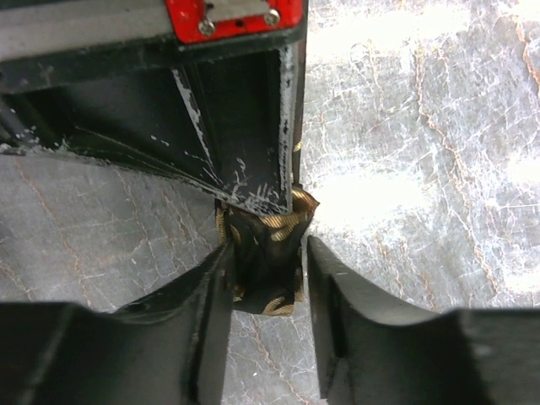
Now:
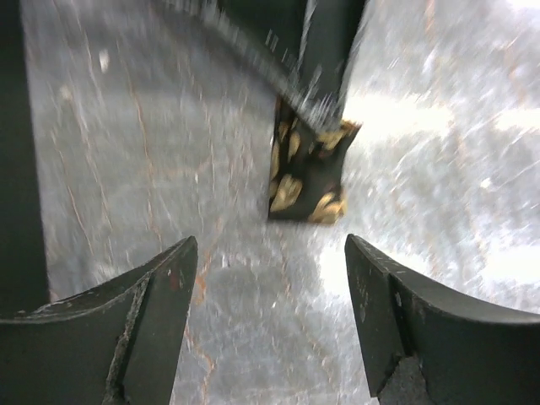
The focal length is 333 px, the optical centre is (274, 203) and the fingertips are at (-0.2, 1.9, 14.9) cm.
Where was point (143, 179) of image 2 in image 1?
[72, 274]
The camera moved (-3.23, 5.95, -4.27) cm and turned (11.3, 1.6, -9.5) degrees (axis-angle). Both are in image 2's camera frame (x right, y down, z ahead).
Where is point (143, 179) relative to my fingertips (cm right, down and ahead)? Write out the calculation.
Same point in image 1: (72, 274)
Lens distortion: small
Corrected for the turn = (72, 274) rotated by (-11.3, -1.6, 9.5) degrees = (32, 309)
Shift in y = 309 - 179 = 130 px
Pixels from centre = 309 - 203 = 106 px
Depth = (focal length · move down - pixels from centre · move ahead) / shift = (333 · 5.95 - 106 · (-4.27)) / 130 = (1981.35 - (-452.62)) / 130 = 2433.97 / 130 = 18.7 cm
Right of the camera = (x - centre x) · depth / focal length = (143 - 274) · 18.7 / 333 = -7.4 cm
Down from the camera = (y - centre y) · depth / focal length = (179 - 203) · 18.7 / 333 = -1.3 cm
Offset = (right, down, depth) - fingertips = (-7.4, -1.3, 18.7) - (-0.2, 1.9, 14.9) = (-7.2, -3.2, 3.8) cm
Would closing now pinch that exact spot? no
